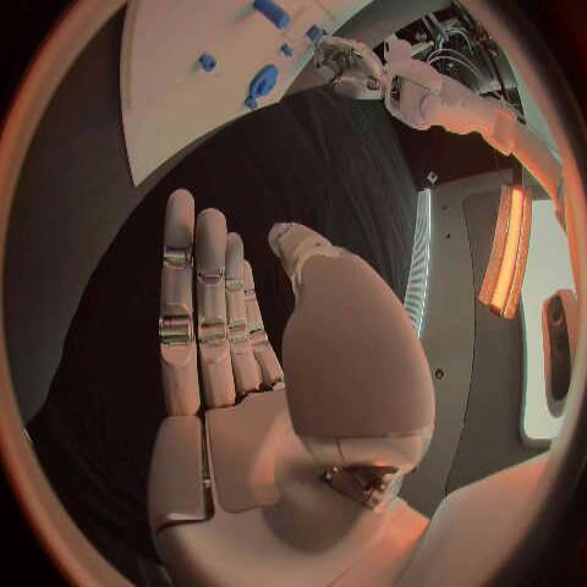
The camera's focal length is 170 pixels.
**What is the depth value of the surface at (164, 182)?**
I'd say 0.226 m.

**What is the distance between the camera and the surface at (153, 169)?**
About 0.170 m.

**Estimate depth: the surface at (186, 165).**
Its depth is about 0.255 m.

